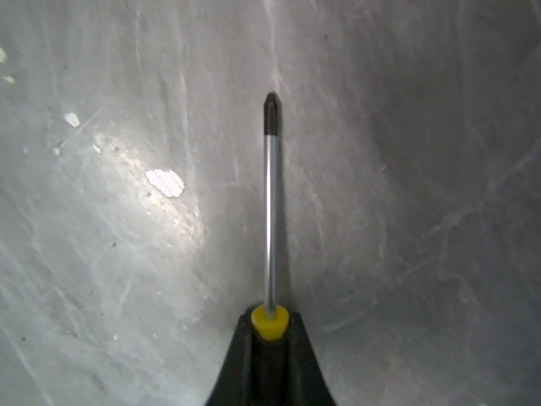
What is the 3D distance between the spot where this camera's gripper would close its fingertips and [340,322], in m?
0.03

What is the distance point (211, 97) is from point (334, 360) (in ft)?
0.37

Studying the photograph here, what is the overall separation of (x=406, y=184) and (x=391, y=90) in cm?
3.2

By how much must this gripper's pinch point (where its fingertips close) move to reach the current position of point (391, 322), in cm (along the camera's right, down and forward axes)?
(5.5, 0.0, 0.4)

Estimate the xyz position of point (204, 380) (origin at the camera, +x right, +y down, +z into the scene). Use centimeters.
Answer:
(-2.9, 7.4, 10.3)

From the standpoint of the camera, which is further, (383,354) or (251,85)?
(383,354)

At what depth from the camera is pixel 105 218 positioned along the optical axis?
84 millimetres

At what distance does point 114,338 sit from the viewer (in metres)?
0.10

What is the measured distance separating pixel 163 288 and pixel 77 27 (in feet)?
0.29

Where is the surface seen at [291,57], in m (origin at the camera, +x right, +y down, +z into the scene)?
(0.007, -0.045, 0.074)

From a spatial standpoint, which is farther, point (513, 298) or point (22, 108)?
point (513, 298)

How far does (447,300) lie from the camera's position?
98mm

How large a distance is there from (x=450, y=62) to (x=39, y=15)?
13.3cm

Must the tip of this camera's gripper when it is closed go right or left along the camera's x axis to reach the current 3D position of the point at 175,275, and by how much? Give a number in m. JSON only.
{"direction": "left", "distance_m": 0.034}

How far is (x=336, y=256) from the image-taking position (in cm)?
9.1

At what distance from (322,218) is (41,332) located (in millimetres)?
124

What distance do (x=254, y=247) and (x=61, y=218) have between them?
0.07 metres

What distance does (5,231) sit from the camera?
0.273 feet

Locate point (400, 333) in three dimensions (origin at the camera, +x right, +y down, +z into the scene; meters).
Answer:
(0.056, 0.052, 0.101)

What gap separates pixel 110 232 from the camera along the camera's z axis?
0.09 metres

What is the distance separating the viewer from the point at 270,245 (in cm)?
8.6

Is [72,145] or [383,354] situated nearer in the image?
[72,145]

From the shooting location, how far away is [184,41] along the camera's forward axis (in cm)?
7.1

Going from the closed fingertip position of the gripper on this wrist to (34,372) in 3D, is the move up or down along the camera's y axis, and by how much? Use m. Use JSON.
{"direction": "down", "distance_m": 0.021}

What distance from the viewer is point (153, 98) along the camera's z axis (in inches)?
2.95
